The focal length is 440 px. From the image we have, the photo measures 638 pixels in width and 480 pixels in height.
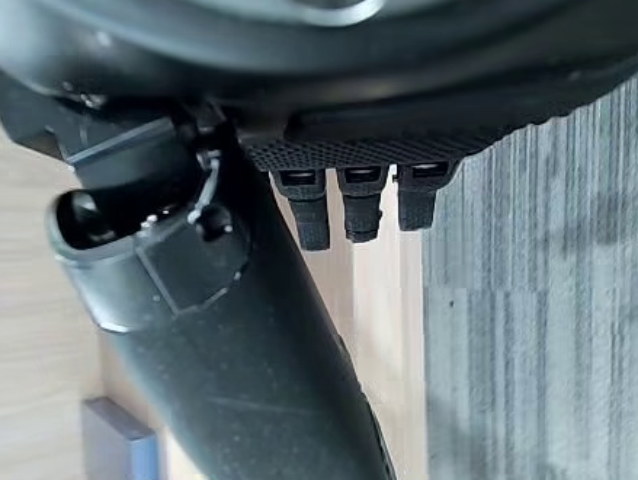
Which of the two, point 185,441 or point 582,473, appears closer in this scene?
point 185,441

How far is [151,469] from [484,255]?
1.848ft

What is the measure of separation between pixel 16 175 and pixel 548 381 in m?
0.810

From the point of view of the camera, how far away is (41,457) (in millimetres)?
618

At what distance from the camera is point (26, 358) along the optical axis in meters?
0.611

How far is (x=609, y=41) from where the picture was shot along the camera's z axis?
52 mm

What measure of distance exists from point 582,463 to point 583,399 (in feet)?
0.304

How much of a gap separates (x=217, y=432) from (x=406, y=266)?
68.8 centimetres

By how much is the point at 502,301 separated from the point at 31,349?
704mm

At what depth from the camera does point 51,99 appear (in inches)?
2.21

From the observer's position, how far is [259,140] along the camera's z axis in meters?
0.071

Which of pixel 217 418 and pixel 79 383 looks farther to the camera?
pixel 79 383

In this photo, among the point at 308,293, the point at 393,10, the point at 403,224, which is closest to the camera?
the point at 393,10

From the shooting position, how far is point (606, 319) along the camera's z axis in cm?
57.6

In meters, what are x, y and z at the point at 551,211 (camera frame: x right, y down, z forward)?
(0.324, -0.038, 0.624)

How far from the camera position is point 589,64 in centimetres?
5.4

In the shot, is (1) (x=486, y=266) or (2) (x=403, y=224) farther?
(1) (x=486, y=266)

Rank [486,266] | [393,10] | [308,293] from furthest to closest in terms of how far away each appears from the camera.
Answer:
1. [486,266]
2. [308,293]
3. [393,10]

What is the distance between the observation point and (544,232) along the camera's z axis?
2.071 ft

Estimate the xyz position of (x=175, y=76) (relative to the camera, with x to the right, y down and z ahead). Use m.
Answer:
(-0.016, -0.018, 0.051)

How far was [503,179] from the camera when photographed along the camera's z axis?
2.204 ft

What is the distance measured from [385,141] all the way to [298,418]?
45 millimetres

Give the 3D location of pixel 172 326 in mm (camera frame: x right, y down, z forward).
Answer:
(-18, 11, 54)
